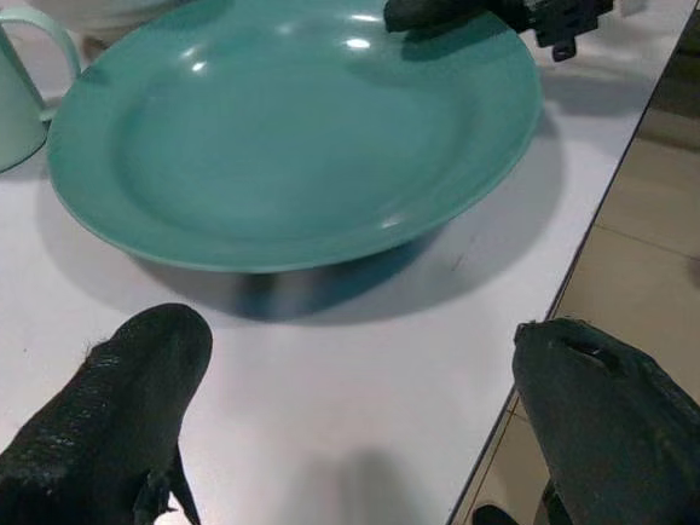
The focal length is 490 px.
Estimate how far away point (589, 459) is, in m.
0.076
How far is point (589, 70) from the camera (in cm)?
26.7
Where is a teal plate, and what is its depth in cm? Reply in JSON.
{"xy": [247, 136], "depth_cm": 24.8}
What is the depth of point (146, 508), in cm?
6.9
